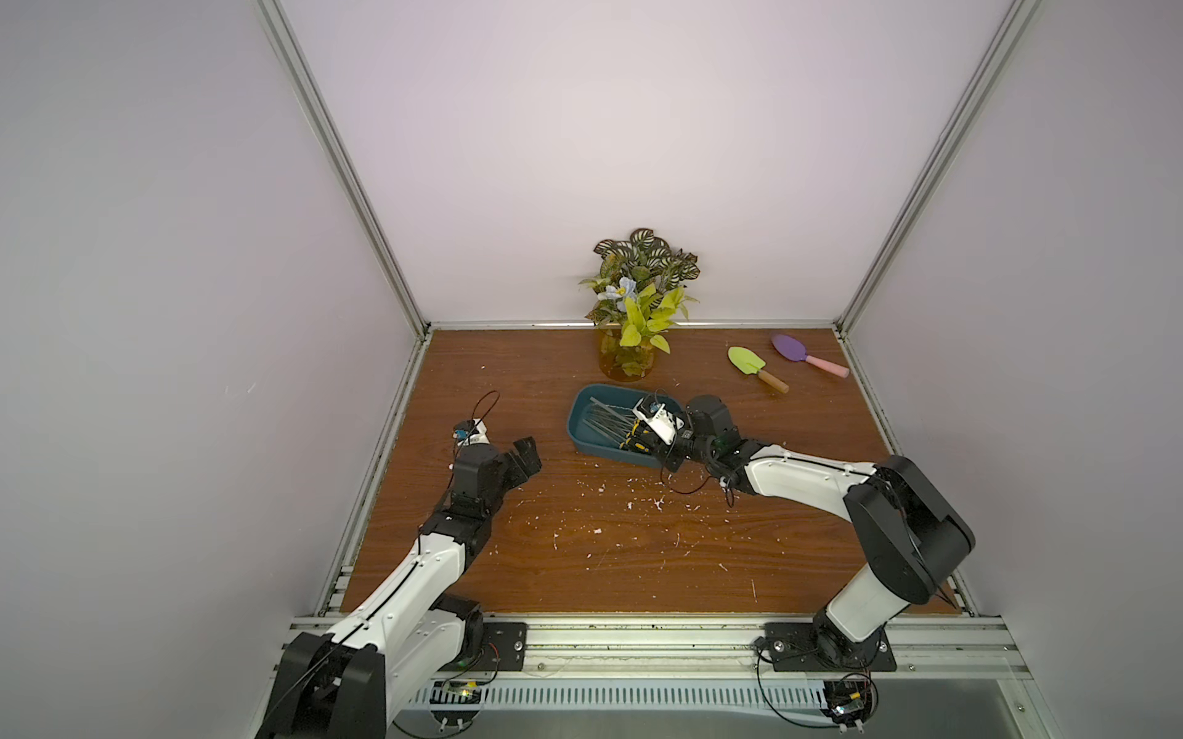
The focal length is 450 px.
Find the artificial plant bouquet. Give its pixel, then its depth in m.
(641, 281), 1.060 m
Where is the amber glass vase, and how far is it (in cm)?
(628, 364), 112.0 cm
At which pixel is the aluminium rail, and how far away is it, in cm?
(543, 647), 77.0 cm
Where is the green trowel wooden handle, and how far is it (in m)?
(750, 363), 1.153 m
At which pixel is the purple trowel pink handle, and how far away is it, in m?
(786, 345), 1.190 m
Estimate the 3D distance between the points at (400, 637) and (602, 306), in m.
0.74
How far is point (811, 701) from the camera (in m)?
0.71
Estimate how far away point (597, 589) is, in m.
0.81
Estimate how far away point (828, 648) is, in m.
0.66
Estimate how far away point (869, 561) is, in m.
0.50
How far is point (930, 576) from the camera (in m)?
0.45
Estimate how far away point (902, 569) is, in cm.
45.9
